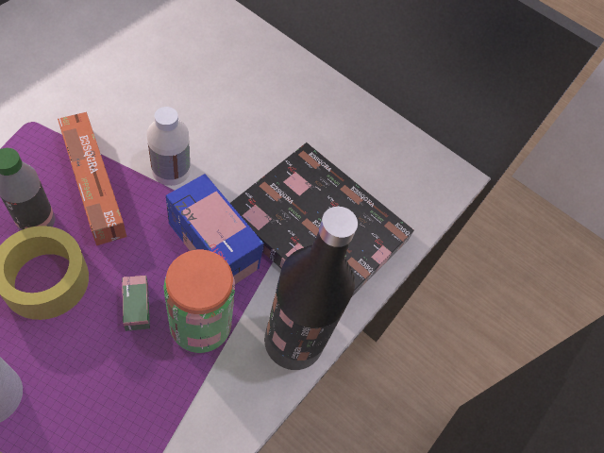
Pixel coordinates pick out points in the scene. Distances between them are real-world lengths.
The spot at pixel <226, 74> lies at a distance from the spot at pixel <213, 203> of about 30.7 cm.
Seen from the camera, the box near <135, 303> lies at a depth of 71.6 cm.
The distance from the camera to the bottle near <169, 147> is 76.9 cm.
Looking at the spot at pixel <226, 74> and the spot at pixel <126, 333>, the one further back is the spot at pixel <226, 74>.
